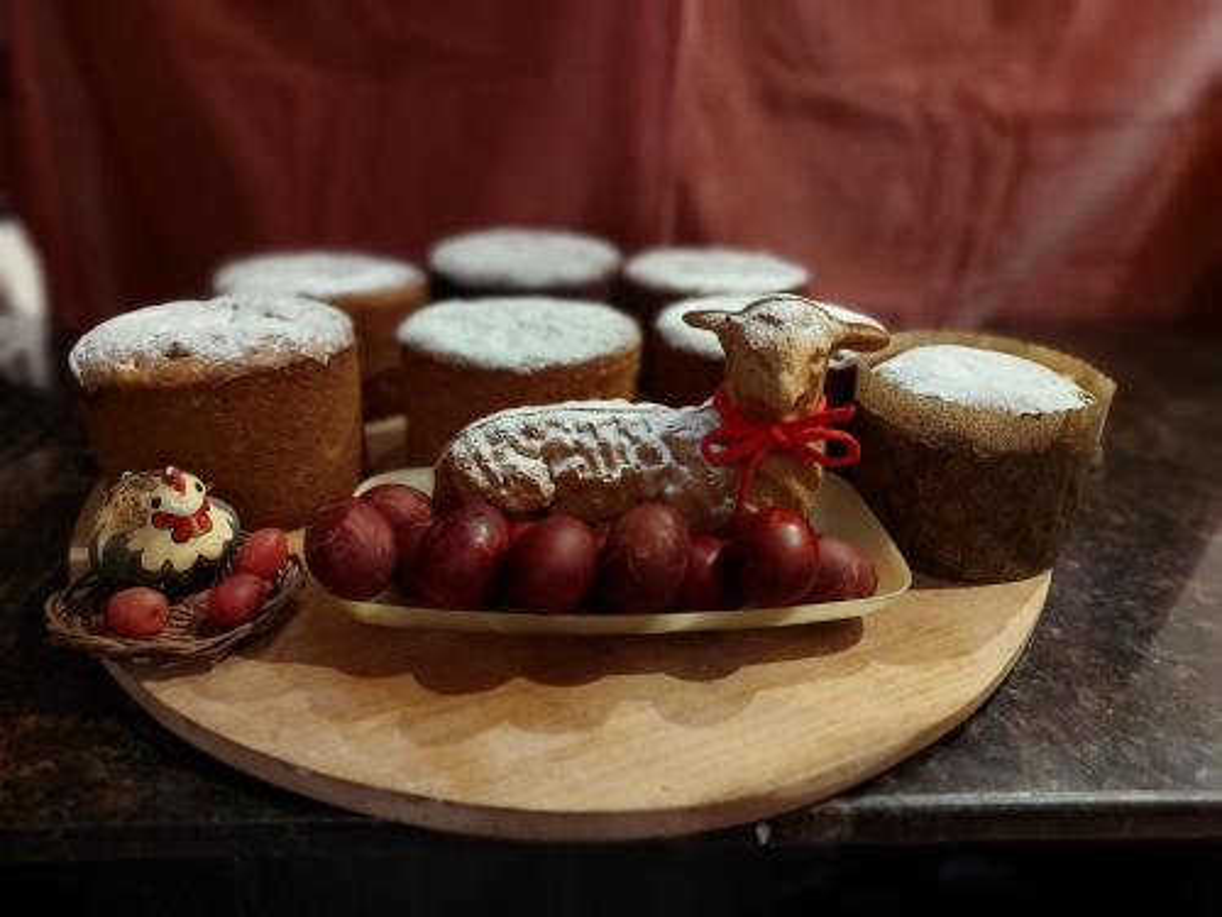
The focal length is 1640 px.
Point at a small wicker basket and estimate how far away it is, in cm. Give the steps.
Location: (177, 632)
Opposite edges: (47, 632), (287, 615)
Size in pixels = √((287 - 47)² + (632 - 615)²) = 241 px
Physical size ≈ 11.6 cm
Depth = focal length × physical size / size in pixels = 1640 × 11.6 / 241 = 78.9 cm
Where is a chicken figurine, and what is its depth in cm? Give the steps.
Location: (162, 534)
Opposite edges: (89, 544), (238, 522)
Size in pixels = √((238 - 89)² + (544 - 522)²) = 151 px
Physical size ≈ 7.4 cm
Depth = focal length × physical size / size in pixels = 1640 × 7.4 / 151 = 80.4 cm
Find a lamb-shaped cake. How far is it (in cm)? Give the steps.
Location: (675, 441)
Opposite edges: (441, 500), (885, 343)
Size in pixels = √((885 - 441)² + (500 - 343)²) = 471 px
Physical size ≈ 23.9 cm
Depth = focal length × physical size / size in pixels = 1640 × 23.9 / 471 = 83.2 cm
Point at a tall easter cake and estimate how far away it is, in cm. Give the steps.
Location: (230, 399)
Opposite edges: (72, 363), (360, 429)
Size in pixels = √((360 - 72)² + (429 - 363)²) = 295 px
Physical size ≈ 16.0 cm
Depth = focal length × physical size / size in pixels = 1640 × 16.0 / 295 = 88.9 cm
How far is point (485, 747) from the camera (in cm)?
74.1
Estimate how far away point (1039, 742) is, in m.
0.78
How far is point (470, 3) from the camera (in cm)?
116.3
